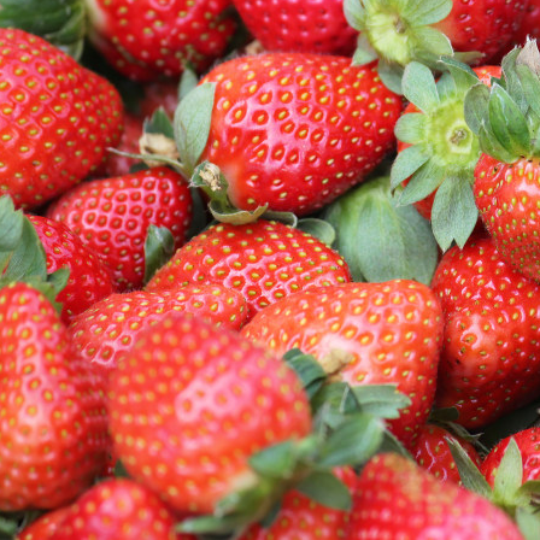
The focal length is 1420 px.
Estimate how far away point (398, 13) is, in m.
0.271
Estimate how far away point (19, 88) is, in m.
0.271
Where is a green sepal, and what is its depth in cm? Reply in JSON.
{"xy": [382, 235], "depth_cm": 28.4}
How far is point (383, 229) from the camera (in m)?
0.284
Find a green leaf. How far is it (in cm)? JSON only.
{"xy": [194, 124], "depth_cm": 27.4}
